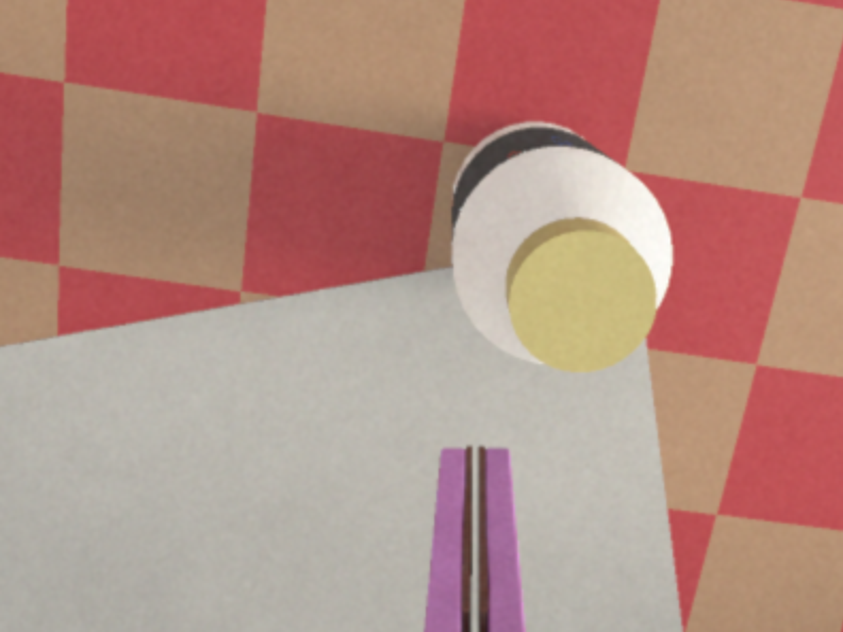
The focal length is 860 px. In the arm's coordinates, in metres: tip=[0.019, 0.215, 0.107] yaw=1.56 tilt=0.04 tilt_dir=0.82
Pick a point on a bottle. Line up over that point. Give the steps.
Bottle: at (556, 250)
Where the gripper would land: (460, 248)
Offset right in the image ≈ 0.018 m
Offset up in the image ≈ 0.026 m
Image right, in the arm's axes = (cos(yaw), sin(yaw)) = (cos(1.56), sin(1.56)) = (0.011, 1.000)
Image up, in the arm's axes = (-sin(yaw), cos(yaw)) = (-1.000, 0.011)
Move = offset right × image right + offset up × image up = 0.018 × (0.011, 1.000) + 0.026 × (-1.000, 0.011) = (-0.026, 0.018) m
Goal = tip + move = (0.019, 0.215) + (-0.026, 0.018) = (-0.007, 0.233) m
Length of the move = √((-0.026)² + 0.018²) = 0.032 m
Already lined up (within 0.02 m)? 0.032 ≥ 0.02, so no
